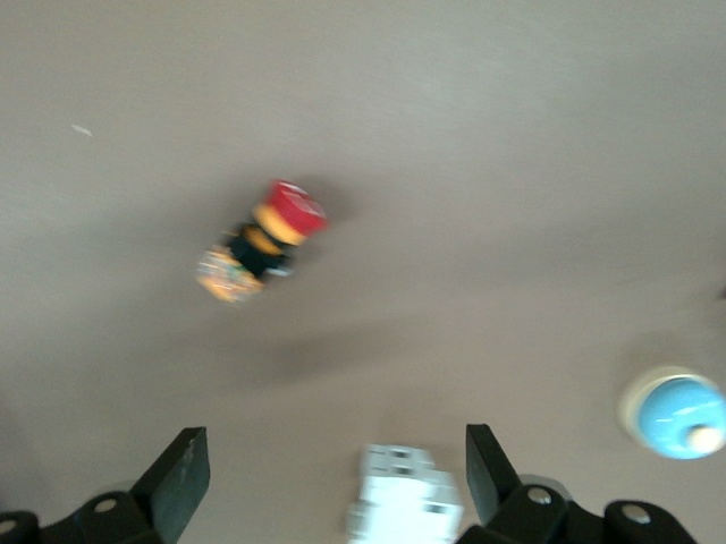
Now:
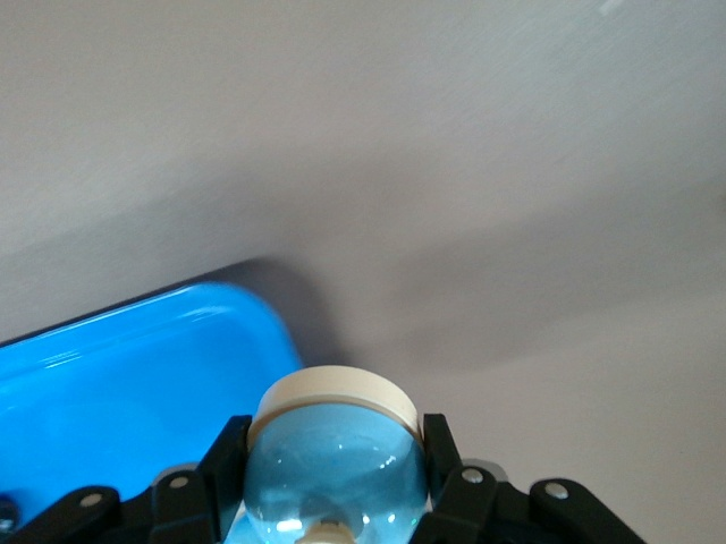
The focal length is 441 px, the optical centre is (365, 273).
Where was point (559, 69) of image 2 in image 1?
[62, 166]
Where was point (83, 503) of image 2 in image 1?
on the gripper
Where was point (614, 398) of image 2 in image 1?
[162, 415]
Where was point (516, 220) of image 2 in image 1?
[53, 273]
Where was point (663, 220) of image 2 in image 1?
[164, 280]
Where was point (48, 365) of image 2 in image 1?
out of view
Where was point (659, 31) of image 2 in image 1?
[128, 146]
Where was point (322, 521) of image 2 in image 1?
out of view
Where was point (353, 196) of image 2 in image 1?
out of view
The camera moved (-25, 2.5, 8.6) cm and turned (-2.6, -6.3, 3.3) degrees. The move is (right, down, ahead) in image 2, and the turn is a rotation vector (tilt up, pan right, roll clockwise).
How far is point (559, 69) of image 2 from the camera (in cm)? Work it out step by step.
Match in image 1: (62, 166)
Lens distortion: small
With the camera's turn undone = (62, 166) rotated by (2.6, 6.3, -3.3) degrees = (120, 168)
Parallax in x = 120 - 559 = -439 px
Pixels from centre = 120 - 365 = -245 px
Depth = (focal length * move right - pixels from centre * move ahead) / parallax = (441 * (-25) - (-245) * 8.6) / (-439) = (-11025 - (-2107)) / (-439) = -8918 / (-439) = 20.3 cm
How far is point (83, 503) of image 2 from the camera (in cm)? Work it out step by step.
Match in image 1: it moves with the camera, so can't triangulate
Depth: about 10.1 cm
